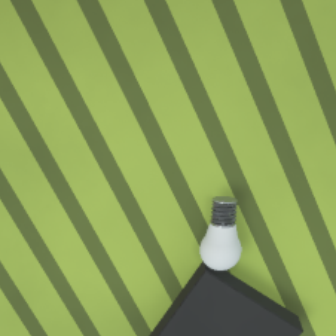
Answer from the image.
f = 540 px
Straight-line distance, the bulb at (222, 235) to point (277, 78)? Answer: About 8.5 cm
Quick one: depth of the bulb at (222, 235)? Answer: About 28.2 cm
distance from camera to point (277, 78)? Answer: About 28.5 cm
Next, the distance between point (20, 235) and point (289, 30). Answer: About 18.2 cm
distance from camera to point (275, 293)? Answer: About 30.7 cm
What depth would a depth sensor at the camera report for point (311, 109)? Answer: About 28.6 cm
